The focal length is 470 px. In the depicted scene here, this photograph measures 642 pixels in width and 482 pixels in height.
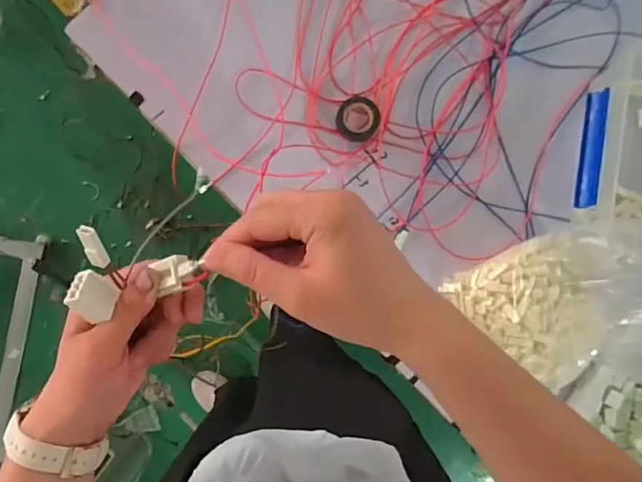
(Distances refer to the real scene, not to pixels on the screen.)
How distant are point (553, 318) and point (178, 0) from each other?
0.588 metres

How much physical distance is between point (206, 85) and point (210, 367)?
2.914ft

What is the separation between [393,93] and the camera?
618 millimetres

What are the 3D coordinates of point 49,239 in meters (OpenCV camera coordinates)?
(-0.734, -0.003, 1.216)

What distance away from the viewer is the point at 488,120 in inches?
25.19

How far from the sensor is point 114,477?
120.2 centimetres

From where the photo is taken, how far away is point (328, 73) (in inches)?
24.21

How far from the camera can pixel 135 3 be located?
1.878 feet

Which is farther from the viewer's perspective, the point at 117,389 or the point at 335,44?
the point at 335,44

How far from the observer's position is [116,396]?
285mm

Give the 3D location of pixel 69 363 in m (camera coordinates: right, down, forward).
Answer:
(-0.148, 0.072, 0.264)

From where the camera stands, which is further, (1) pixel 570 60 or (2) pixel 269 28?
(1) pixel 570 60

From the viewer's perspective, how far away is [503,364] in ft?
0.953

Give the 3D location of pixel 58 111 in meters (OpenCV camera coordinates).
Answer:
(-0.725, -0.354, 1.252)

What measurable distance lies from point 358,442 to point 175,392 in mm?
1049

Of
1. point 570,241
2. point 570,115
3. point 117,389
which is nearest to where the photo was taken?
point 117,389

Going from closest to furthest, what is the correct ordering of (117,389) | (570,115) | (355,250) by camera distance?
1. (355,250)
2. (117,389)
3. (570,115)

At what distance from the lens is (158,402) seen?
4.207 ft

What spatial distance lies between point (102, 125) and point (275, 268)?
3.988 ft

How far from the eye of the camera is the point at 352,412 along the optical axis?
2.414 ft

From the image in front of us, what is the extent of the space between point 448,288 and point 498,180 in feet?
0.516

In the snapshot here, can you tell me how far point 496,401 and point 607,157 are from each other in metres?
0.431
